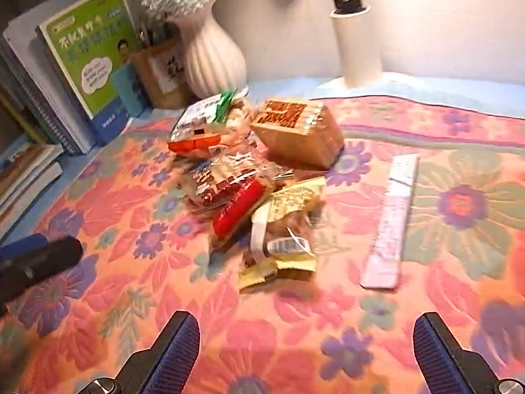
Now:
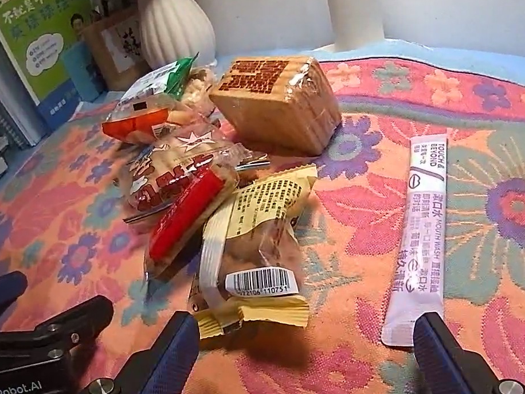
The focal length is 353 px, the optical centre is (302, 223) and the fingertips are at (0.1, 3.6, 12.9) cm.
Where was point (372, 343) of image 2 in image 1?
[355, 286]
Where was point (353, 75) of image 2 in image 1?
[354, 110]
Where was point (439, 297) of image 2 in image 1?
[398, 259]
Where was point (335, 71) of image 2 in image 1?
[341, 106]
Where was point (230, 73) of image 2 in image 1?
[264, 110]
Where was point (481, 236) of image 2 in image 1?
[431, 223]
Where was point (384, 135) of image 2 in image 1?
[374, 154]
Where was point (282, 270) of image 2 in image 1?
[301, 239]
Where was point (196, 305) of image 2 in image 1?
[247, 263]
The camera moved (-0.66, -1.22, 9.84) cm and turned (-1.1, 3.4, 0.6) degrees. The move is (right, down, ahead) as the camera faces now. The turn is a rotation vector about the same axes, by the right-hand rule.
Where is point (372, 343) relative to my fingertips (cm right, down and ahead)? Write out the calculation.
Match in image 1: (355, 286)
Lens distortion: too large to triangulate
Estimated depth: about 13.8 cm
Right of the camera: about 2.9 cm
Down from the camera: about 5.0 cm
Offset = (right, down, depth) - fingertips = (2.9, 5.0, 13.8) - (0.1, 3.6, 12.9) = (2.8, 1.4, 0.9) cm
Between the fingers? maybe
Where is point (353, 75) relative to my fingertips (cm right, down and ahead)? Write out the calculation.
Match in image 1: (354, 110)
Lens distortion: too large to triangulate
Estimated depth: about 24.7 cm
Right of the camera: about 3.9 cm
Down from the camera: about -11.1 cm
Offset = (right, down, depth) - fingertips = (3.9, -11.1, 24.7) - (0.1, 3.6, 12.9) = (3.8, -14.7, 11.8) cm
Between the fingers? no
